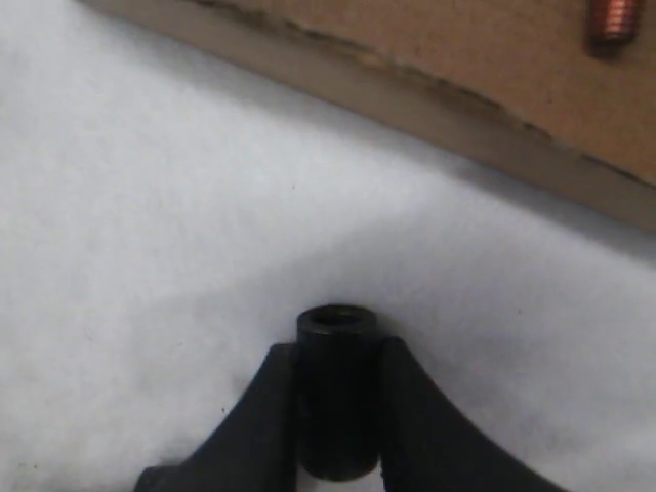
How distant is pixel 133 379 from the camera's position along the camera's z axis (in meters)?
0.110

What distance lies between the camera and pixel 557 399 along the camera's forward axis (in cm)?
11.0

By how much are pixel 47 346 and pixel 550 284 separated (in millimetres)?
108

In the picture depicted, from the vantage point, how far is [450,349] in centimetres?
10.8

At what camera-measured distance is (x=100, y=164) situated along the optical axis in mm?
102

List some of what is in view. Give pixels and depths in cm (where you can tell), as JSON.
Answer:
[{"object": "cardboard box", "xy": [482, 72]}, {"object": "black sleeve", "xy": [337, 405], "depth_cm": 10.1}]

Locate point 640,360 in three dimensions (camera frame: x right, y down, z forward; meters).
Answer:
(0.067, 0.029, 0.109)

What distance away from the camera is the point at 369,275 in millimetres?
105

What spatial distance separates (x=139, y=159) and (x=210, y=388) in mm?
51

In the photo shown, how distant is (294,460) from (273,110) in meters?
0.070

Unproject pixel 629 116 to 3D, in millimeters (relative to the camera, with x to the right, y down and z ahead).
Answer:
(58, -21, 99)

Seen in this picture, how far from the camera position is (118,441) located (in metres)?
0.112

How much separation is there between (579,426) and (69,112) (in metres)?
0.126

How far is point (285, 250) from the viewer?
105 millimetres

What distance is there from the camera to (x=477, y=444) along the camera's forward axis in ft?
0.247
